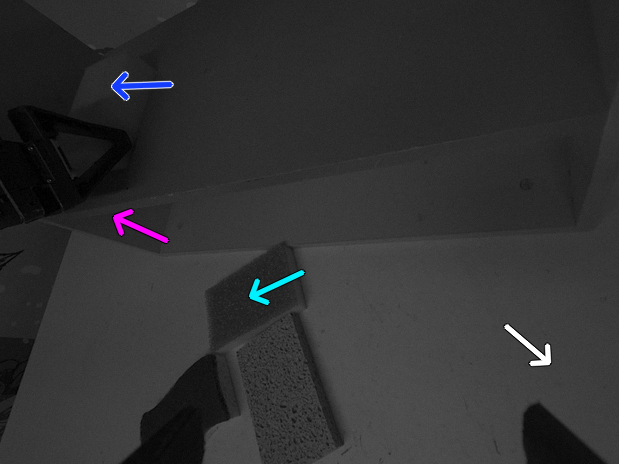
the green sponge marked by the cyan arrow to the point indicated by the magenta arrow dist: 21.3 cm
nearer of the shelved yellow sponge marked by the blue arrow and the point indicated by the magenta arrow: the shelved yellow sponge marked by the blue arrow
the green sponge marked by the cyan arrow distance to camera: 36.8 cm
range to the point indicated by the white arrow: 21.4 cm
